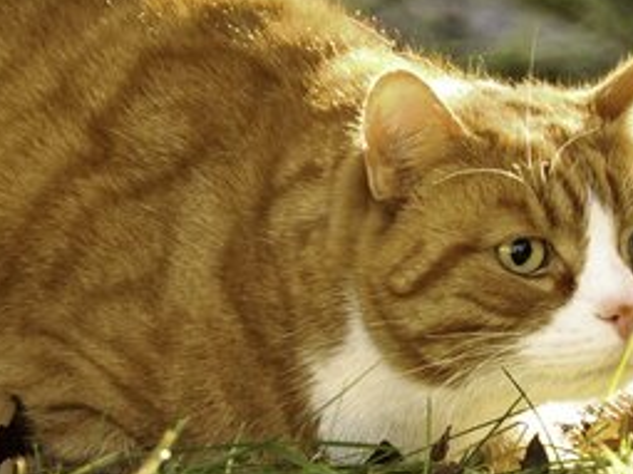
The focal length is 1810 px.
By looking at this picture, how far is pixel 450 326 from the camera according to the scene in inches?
109

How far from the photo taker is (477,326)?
2757 mm

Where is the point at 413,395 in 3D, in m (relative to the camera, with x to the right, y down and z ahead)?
(0.15, 0.25, 2.85)

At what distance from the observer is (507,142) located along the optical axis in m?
2.82

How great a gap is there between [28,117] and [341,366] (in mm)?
701

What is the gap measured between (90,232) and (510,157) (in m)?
0.68

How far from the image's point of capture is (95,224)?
2916 millimetres

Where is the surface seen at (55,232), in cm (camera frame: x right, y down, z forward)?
(-42, -1, 294)

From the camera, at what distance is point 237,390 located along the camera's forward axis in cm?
282

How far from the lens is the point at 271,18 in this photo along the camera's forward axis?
3153 millimetres

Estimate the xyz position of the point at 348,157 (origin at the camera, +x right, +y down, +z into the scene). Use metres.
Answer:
(0.05, -0.12, 2.85)

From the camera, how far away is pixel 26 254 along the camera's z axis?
9.70ft

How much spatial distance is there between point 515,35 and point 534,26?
0.11 m

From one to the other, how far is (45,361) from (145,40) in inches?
22.6

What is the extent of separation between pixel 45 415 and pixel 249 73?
654mm

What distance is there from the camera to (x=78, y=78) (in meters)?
3.06

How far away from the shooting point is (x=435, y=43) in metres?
5.04

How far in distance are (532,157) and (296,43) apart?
50 centimetres
